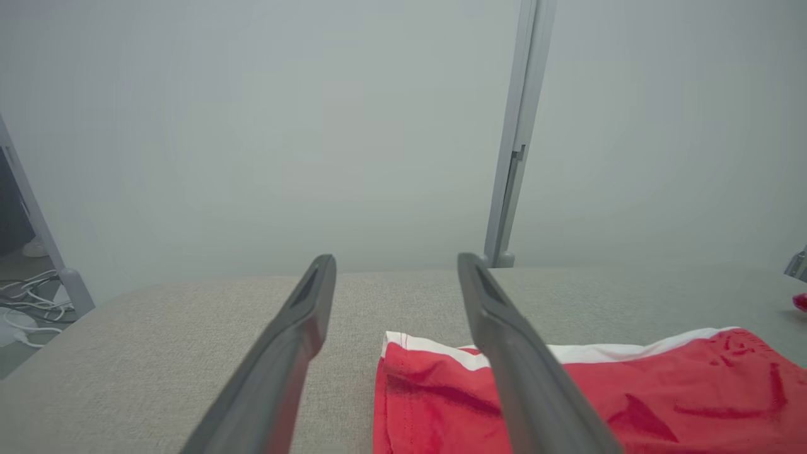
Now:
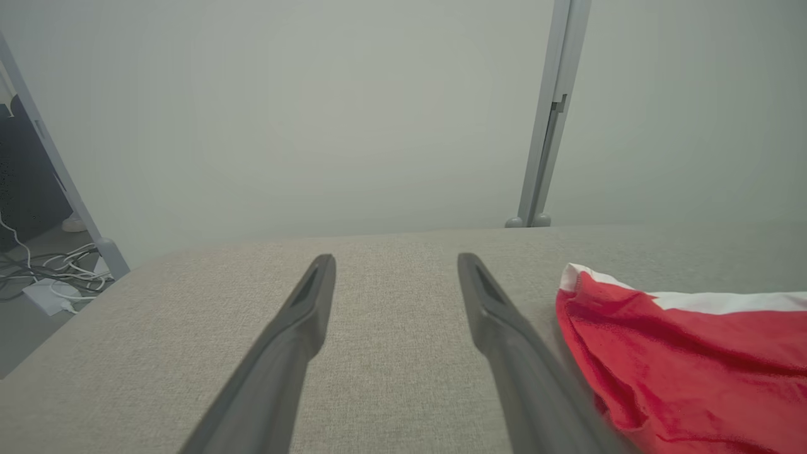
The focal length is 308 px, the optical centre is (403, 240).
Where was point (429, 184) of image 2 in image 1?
[400, 223]
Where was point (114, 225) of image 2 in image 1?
[80, 255]
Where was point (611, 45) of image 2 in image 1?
[563, 103]
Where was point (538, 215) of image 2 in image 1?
[503, 253]
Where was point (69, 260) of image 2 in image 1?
[27, 287]
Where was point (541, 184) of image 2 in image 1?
[505, 224]
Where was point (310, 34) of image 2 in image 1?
[290, 84]
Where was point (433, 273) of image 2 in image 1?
[394, 316]
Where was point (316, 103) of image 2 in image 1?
[293, 145]
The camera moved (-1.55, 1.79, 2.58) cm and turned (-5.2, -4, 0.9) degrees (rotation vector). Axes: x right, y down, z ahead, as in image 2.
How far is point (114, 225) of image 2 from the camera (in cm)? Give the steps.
Same point in image 1: (80, 255)
Lens distortion: too large to triangulate
Estimated depth ≈ 66.3 cm
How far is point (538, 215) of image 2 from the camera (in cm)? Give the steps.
Same point in image 1: (503, 253)
Lens distortion: small
Corrected for the turn = (503, 253) rotated by (5.2, 4, -0.9) degrees = (527, 223)
Disparity in x = 527 - 538 = -11 px
Pixels from centre = 527 - 403 = 124 px
Depth = (focal length × move right - pixels from centre × move ahead) / disparity = (308 × (-1.55) - 124 × 2.58) / (-11) = (-477.4 - 319.92) / (-11) = -797.32 / (-11) = 72.5 cm
